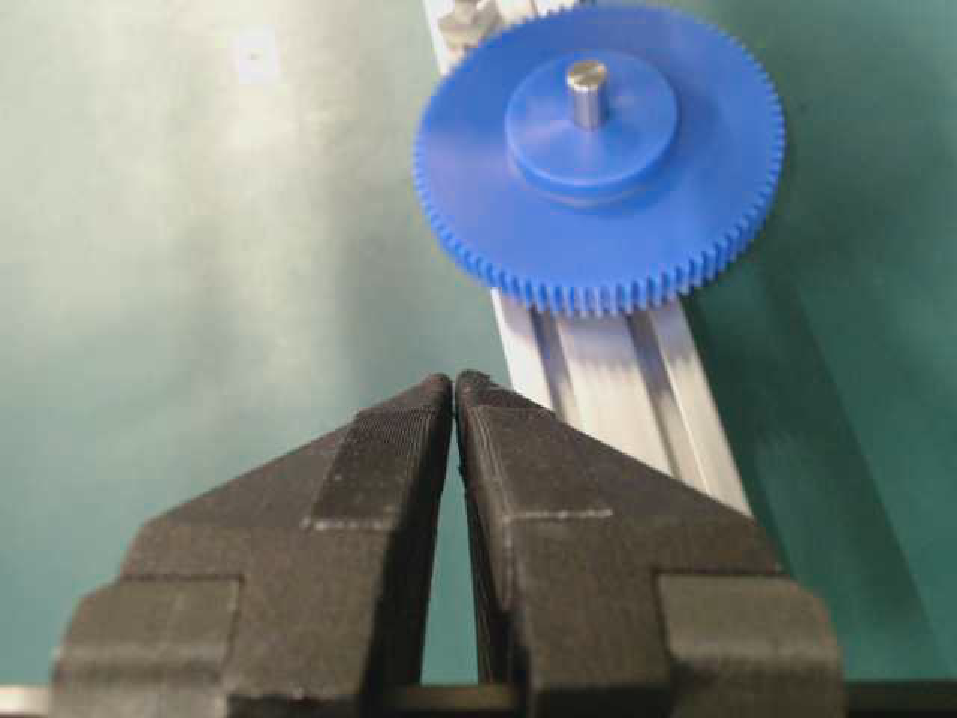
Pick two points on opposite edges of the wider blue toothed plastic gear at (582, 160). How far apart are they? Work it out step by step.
Actual size ~ 12.0 cm
Endpoints: (414, 160), (781, 160)
Size in pixels = 781 - 414 = 367 px
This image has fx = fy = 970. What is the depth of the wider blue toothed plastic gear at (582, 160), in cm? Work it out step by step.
Distance = focal length * actual size / size in pixels = 970 * 12.0 / 367 = 31.7 cm
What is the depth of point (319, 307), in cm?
37.2
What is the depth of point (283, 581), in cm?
7.5
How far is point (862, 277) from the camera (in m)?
0.34
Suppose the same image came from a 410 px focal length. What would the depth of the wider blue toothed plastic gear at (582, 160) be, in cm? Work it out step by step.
Distance = focal length * actual size / size in pixels = 410 * 12.0 / 367 = 13.4 cm
